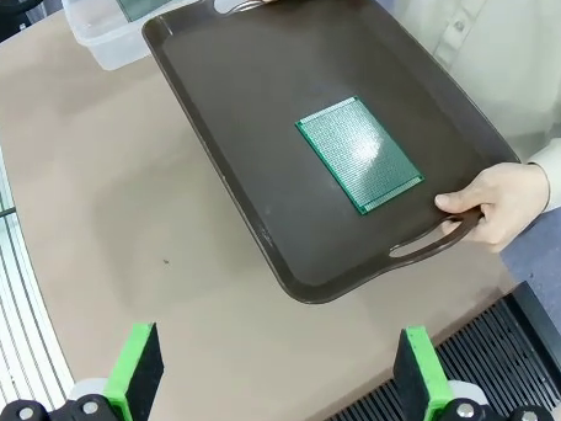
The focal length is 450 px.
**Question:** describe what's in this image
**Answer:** A person's hand holds a dark brown tray with a green perforated board on it over a tan surface, with two green-and-black gripper fingers at the bottom, a clear plastic tub at the top left and black ribbed material at the lower right.

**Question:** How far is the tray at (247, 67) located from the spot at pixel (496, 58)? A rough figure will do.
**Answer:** 32 cm

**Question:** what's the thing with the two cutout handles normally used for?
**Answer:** It's a tray, normally used for carrying or serving items.

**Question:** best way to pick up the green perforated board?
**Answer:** Grip it gently by its opposite edges and avoid pressing on or bending the flat face.

